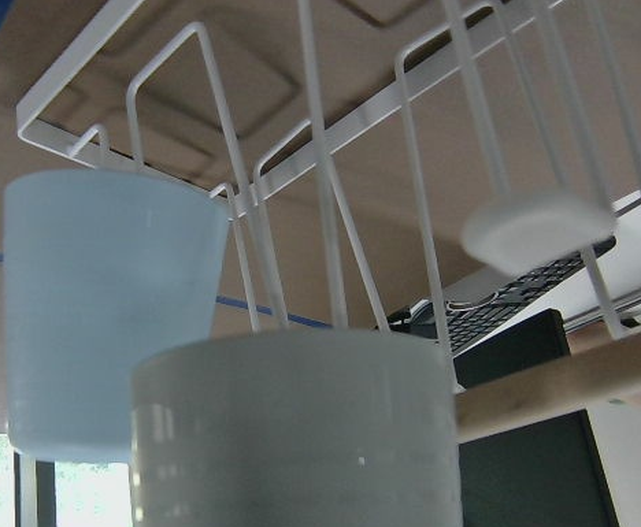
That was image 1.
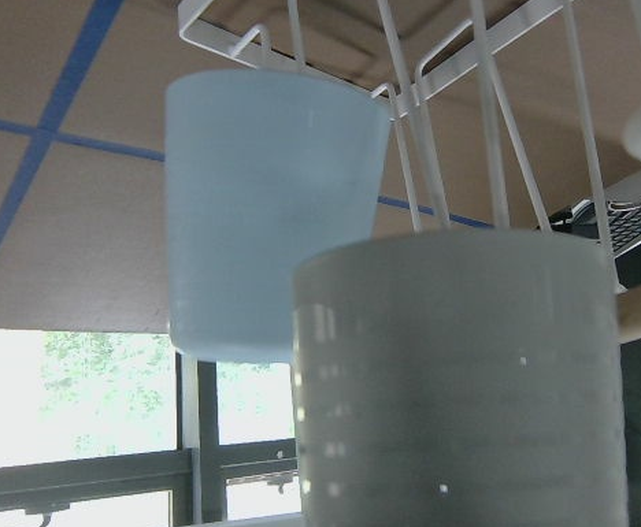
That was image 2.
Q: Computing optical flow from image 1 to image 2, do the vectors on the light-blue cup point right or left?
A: right
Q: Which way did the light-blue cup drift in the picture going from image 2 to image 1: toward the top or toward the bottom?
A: toward the bottom
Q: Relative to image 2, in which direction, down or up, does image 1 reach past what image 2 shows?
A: up
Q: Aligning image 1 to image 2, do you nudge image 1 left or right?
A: right
